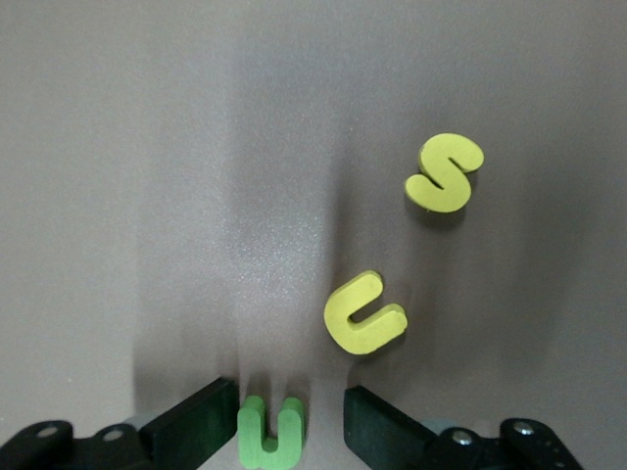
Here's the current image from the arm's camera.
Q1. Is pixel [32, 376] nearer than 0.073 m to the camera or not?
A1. no

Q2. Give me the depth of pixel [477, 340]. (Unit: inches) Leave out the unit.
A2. 5.1

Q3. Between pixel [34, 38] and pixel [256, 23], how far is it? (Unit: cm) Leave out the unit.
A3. 8.3

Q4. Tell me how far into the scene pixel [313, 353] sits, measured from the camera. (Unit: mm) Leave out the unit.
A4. 137

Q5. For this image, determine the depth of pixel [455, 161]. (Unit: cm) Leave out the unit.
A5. 12.0

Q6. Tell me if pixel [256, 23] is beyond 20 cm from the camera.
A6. no

